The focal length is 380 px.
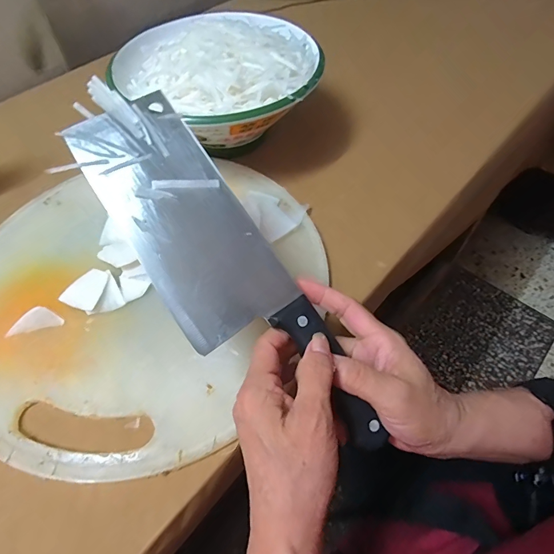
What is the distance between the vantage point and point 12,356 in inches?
12.47

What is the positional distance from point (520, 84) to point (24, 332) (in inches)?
46.08

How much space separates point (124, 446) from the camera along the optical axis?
0.911 ft

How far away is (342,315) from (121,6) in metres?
0.76

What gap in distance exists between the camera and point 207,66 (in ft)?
1.22

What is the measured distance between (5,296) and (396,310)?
1.02 metres

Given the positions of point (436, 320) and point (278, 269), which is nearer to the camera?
point (278, 269)

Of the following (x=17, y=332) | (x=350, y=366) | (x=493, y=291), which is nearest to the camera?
(x=350, y=366)

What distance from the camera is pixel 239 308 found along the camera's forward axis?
10.09 inches

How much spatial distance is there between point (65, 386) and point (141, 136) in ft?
0.67

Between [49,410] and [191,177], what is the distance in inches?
8.35

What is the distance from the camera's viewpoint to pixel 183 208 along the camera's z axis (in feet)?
0.85

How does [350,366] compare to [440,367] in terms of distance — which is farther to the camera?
[440,367]

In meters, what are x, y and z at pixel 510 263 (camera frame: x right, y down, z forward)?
(0.788, -0.045, 1.267)

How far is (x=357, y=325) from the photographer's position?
0.26 meters

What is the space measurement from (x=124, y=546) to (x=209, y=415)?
0.10m

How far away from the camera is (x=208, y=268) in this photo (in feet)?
0.85

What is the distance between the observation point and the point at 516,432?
0.832 feet

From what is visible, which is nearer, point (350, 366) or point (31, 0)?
point (350, 366)

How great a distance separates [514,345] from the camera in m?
1.09

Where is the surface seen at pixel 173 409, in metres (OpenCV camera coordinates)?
(-0.081, 0.103, 0.293)

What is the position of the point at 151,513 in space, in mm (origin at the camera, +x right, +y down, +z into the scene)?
(-86, 162, 257)

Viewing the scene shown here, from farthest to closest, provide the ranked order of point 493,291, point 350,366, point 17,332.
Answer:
point 493,291 > point 17,332 > point 350,366
